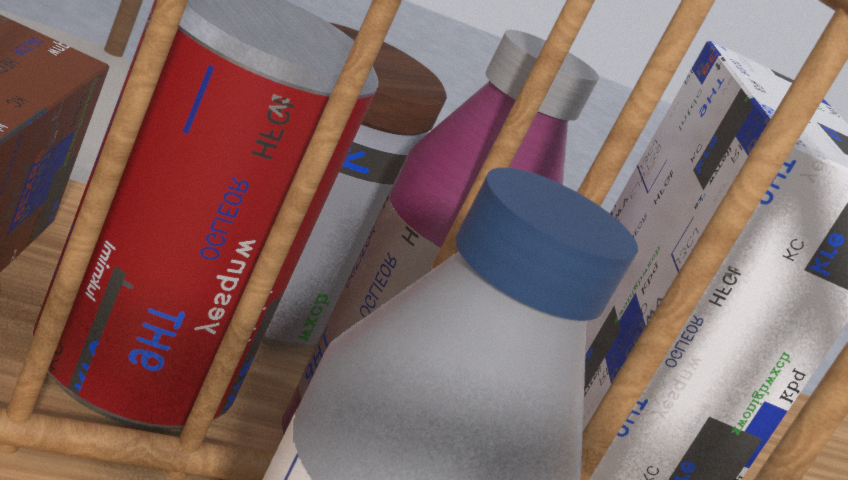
the point at (x=774, y=410) or the point at (x=120, y=63) farther away = the point at (x=120, y=63)
lens-to-can at (x=201, y=207) distance = 326 mm
distance from the point at (x=510, y=304) to the can at (x=201, y=207) = 140 mm
the point at (x=73, y=208) depth (from camera) = 458 mm
camera range to the point at (x=75, y=249) = 301 mm
straight-line distance the point at (x=75, y=249) to the point at (x=120, y=63) = 1510 mm
